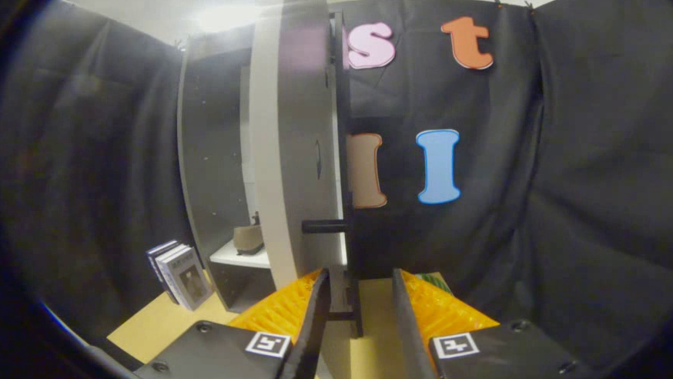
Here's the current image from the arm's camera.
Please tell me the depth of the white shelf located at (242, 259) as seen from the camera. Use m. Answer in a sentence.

Seen from the camera, the white shelf located at (242, 259) lies at a depth of 0.566m.

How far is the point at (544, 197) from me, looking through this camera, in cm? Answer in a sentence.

In camera coordinates, the point at (544, 197) has a depth of 72.6cm.

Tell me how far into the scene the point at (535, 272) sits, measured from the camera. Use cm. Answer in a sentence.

The point at (535, 272) lies at roughly 76.9cm from the camera.

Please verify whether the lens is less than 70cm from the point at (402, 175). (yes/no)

No.

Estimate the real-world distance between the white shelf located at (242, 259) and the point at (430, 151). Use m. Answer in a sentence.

The distance separating the white shelf located at (242, 259) and the point at (430, 151) is roughly 0.743m.

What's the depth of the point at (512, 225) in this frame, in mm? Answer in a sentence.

Looking through the camera, the point at (512, 225) is about 856mm away.

